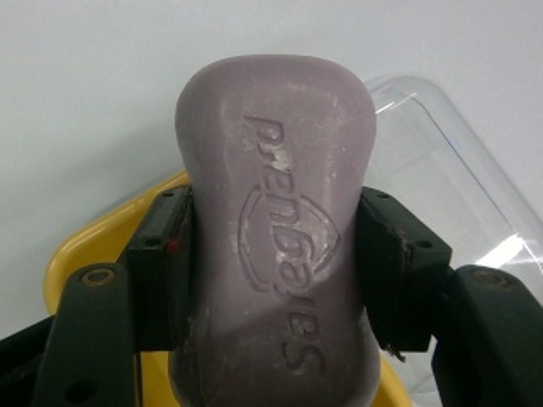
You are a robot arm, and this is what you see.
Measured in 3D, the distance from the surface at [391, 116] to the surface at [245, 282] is 14.6 centimetres.
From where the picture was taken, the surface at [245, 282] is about 8.1 centimetres away.
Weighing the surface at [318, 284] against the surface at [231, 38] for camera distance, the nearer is the surface at [318, 284].
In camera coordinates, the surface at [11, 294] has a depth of 15.6 centimetres.
